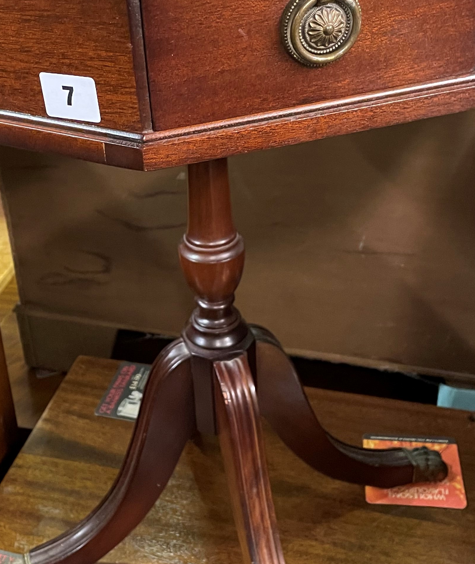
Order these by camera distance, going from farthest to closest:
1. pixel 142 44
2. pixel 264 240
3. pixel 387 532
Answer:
pixel 264 240 → pixel 387 532 → pixel 142 44

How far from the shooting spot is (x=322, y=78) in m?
0.57

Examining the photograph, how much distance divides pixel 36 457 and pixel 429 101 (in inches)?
30.5

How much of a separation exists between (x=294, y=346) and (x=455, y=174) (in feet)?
1.23

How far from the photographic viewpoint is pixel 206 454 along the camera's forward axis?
3.85 feet

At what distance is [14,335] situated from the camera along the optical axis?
1624mm

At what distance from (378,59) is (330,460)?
578 mm

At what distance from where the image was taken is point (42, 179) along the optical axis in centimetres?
131

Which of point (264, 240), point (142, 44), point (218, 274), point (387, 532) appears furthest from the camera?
point (264, 240)

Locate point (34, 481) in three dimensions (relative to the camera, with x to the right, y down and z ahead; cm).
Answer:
(-26, 26, 114)

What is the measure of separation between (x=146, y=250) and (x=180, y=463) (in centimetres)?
34

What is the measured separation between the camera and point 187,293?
1.38 metres

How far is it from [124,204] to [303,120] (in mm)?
757

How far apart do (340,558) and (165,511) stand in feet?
0.72

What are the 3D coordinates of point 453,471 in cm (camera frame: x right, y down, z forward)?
(27, 24, 113)

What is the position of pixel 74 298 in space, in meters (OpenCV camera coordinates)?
(-0.26, 0.03, 1.43)

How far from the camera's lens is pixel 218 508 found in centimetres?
109

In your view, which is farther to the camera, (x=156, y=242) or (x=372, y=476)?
(x=156, y=242)

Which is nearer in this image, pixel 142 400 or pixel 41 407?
pixel 142 400

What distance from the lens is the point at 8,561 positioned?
985 millimetres

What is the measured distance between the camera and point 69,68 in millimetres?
547

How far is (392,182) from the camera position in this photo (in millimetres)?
1173

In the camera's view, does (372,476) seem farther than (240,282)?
No
